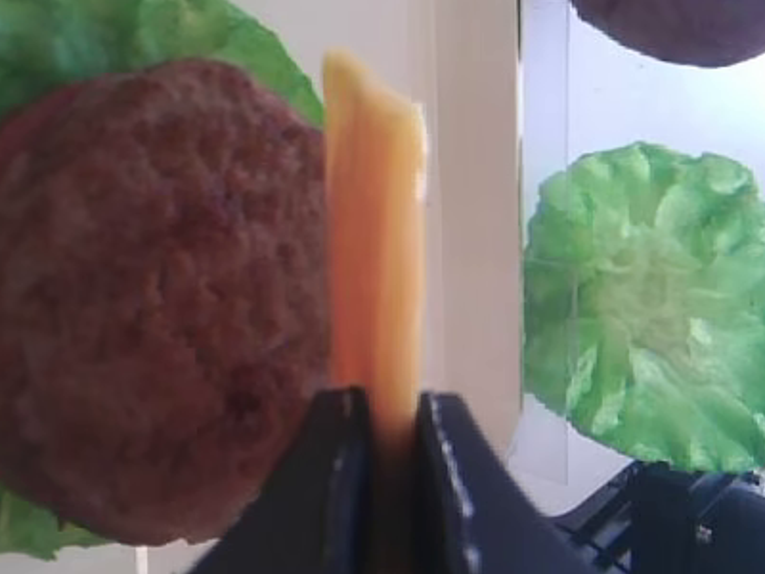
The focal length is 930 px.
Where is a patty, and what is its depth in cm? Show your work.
Pixel: (132, 303)
Endpoints: (121, 75), (136, 542)
Apparent span = sqrt((136 - 121)^2 + (542 - 75)^2) = 467 px
Real span: about 8.5 cm
Distance = focal length * real span / apparent span = 930 * 8.5 / 467 = 16.9 cm
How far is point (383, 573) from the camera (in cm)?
11.0
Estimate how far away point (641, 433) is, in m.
0.340
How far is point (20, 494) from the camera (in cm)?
16.3
